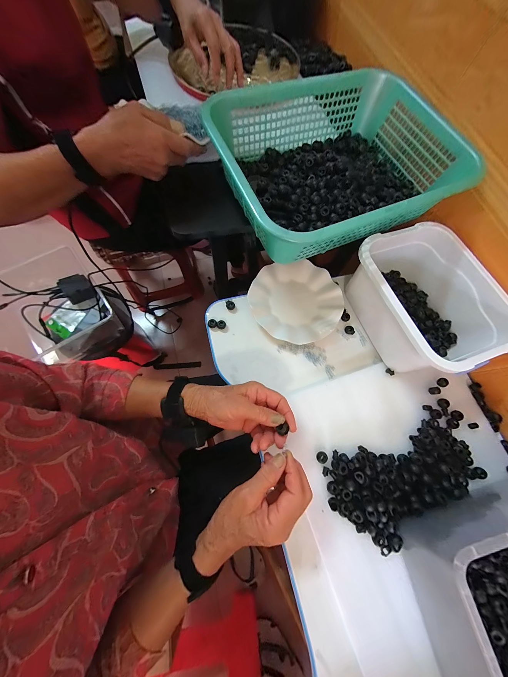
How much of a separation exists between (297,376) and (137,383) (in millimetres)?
271

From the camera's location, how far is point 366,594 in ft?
1.045

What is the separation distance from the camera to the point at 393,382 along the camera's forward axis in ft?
1.358

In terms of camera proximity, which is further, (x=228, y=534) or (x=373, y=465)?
(x=373, y=465)

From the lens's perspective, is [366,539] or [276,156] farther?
[276,156]

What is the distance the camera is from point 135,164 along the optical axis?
33.7cm

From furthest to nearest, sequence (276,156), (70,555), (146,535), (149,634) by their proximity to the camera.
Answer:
(276,156) → (146,535) → (149,634) → (70,555)

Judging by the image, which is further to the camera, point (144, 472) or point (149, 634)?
point (144, 472)

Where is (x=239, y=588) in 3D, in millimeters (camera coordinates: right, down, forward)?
(-52, 900, 790)

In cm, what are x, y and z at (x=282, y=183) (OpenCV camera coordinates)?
(4.9, -26.6, 37.8)

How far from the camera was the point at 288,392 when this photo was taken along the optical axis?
40.3 centimetres

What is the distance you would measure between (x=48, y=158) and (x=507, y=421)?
0.842 metres

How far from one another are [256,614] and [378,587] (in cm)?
79.4

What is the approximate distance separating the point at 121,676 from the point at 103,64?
192.7cm

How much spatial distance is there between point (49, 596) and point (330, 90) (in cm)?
75.5

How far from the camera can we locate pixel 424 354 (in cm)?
33.4

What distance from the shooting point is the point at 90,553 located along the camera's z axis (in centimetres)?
23.0

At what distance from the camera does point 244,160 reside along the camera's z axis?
1.424ft

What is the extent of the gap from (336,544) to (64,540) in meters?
0.352

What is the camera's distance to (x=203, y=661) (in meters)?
0.616

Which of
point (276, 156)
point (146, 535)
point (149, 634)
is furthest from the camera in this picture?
point (276, 156)

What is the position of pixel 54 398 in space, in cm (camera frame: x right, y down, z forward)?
(-25.4, 7.6, 28.0)

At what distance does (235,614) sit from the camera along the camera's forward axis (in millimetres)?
718
